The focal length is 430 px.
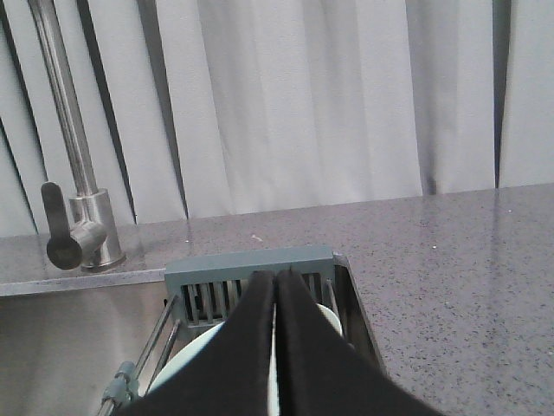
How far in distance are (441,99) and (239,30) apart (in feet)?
0.957

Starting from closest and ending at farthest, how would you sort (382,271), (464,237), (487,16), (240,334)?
(240,334)
(382,271)
(464,237)
(487,16)

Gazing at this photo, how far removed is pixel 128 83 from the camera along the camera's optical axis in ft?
1.940

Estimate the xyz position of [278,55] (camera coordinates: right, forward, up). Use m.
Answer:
(-0.007, 0.586, 0.191)

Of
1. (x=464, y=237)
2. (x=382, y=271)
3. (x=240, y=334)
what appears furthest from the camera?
(x=464, y=237)

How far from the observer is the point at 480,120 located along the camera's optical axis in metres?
0.613

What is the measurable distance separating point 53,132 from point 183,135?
18.0cm

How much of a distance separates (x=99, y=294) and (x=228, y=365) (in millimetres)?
477

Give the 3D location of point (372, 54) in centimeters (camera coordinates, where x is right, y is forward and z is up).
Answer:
(12.1, 58.8, 19.2)

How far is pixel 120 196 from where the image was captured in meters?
0.639

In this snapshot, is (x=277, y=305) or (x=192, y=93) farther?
(x=192, y=93)

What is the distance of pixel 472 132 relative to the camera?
618 mm

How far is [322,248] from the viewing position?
465 mm

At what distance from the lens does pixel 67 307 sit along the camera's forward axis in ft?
1.658

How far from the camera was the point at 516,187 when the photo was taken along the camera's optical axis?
63.0cm

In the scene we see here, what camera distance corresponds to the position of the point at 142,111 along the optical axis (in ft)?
1.979

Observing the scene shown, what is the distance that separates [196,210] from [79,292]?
20.4 cm

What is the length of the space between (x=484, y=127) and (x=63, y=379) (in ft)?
2.100

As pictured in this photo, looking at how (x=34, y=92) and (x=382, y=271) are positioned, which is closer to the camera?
(x=382, y=271)

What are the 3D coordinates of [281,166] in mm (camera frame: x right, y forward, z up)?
(-2, 635, 43)

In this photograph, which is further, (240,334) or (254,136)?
(254,136)

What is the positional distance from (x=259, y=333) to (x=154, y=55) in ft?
1.902

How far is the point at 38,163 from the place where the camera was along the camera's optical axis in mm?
628
